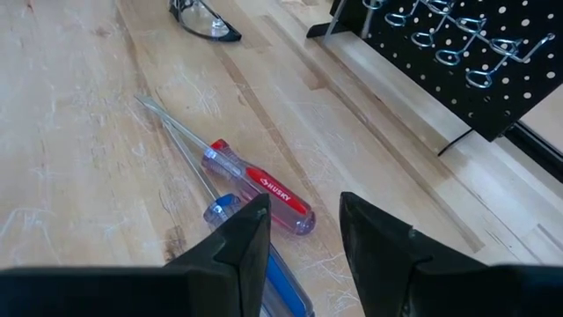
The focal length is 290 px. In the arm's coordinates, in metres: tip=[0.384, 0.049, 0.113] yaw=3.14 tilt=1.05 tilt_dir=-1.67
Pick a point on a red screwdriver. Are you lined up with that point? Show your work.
Red screwdriver: at (256, 187)
Where the gripper would land if lowered straight down: (266, 290)
Error right in the picture ≈ -0.013 m
Error up in the picture ≈ 0.072 m
Picture right, in the arm's axes = (cos(yaw), sin(yaw)) = (cos(3.14), sin(3.14)) = (-1.000, 0.002)
Picture up, in the arm's axes = (-sin(yaw), cos(yaw)) = (-0.002, -1.000)
Move = error right * picture right + error up * picture up = -0.013 * (-1.000, 0.002) + 0.072 * (-0.002, -1.000) = (0.013, -0.072) m
Goal = tip + move = (0.384, 0.049) + (0.013, -0.072) = (0.397, -0.023) m
Distance to move = sqrt(0.013^2 + (-0.072)^2) = 0.073 m
Lined up (within 0.02 m)? 0.073 >= 0.02, so no
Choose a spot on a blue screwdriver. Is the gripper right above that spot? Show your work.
Blue screwdriver: at (283, 280)
Where the gripper would land if lowered straight down: (266, 290)
Error right in the picture ≈ 0.010 m
Error up in the picture ≈ 0.003 m
Picture right, in the arm's axes = (cos(yaw), sin(yaw)) = (cos(3.14), sin(3.14)) = (-1.000, 0.002)
Picture up, in the arm's axes = (-sin(yaw), cos(yaw)) = (-0.002, -1.000)
Move = error right * picture right + error up * picture up = 0.010 * (-1.000, 0.002) + 0.003 * (-0.002, -1.000) = (-0.010, -0.003) m
Goal = tip + move = (0.384, 0.049) + (-0.010, -0.003) = (0.374, 0.046) m
Distance to move = sqrt((-0.010)^2 + (-0.003)^2) = 0.010 m
Lined up (within 0.02 m)? 0.010 < 0.02, so yes
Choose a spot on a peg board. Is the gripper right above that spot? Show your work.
Peg board: at (493, 61)
Where the gripper would land if lowered straight down: (266, 290)
Error right in the picture ≈ 0.228 m
Error up in the picture ≈ 0.216 m
Picture right, in the arm's axes = (cos(yaw), sin(yaw)) = (cos(3.14), sin(3.14)) = (-1.000, 0.002)
Picture up, in the arm's axes = (-sin(yaw), cos(yaw)) = (-0.002, -1.000)
Move = error right * picture right + error up * picture up = 0.228 * (-1.000, 0.002) + 0.216 * (-0.002, -1.000) = (-0.228, -0.216) m
Goal = tip + move = (0.384, 0.049) + (-0.228, -0.216) = (0.156, -0.167) m
Distance to move = sqrt((-0.228)^2 + (-0.216)^2) = 0.314 m
Lined up (within 0.02 m)? 0.314 >= 0.02, so no
